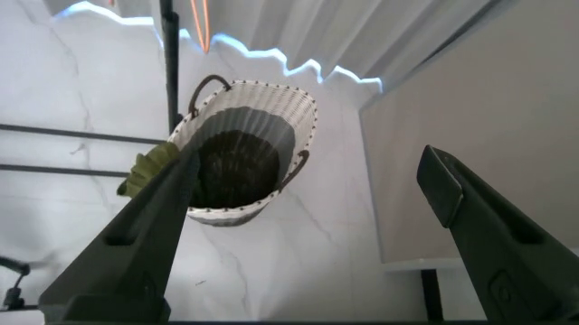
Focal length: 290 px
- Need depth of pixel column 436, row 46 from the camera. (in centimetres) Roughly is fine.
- 131 cm, roughly.
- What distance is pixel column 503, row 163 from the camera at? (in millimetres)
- Depth: 885 mm.
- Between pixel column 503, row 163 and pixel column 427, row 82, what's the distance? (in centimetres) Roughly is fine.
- I'd say 45 cm.
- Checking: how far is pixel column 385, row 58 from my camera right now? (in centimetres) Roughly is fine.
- About 146 cm.
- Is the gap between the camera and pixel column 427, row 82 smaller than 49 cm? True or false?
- false
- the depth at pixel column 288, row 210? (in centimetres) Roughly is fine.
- About 123 cm from the camera.
